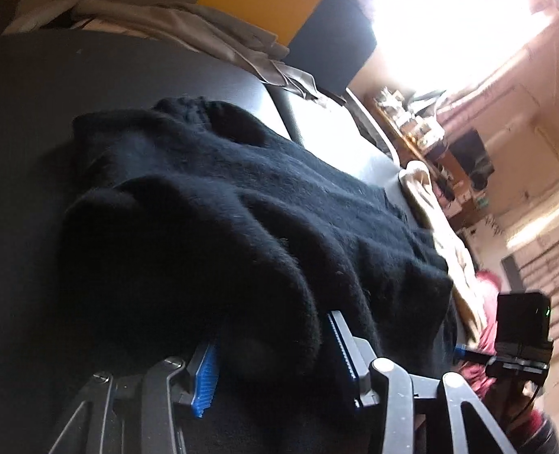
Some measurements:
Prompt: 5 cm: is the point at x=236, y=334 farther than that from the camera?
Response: Yes

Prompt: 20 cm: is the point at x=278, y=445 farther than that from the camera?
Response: No

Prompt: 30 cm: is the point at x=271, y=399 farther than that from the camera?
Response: No

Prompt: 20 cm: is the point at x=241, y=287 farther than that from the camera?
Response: No

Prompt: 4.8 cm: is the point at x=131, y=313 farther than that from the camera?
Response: Yes

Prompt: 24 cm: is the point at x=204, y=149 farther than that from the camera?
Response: No

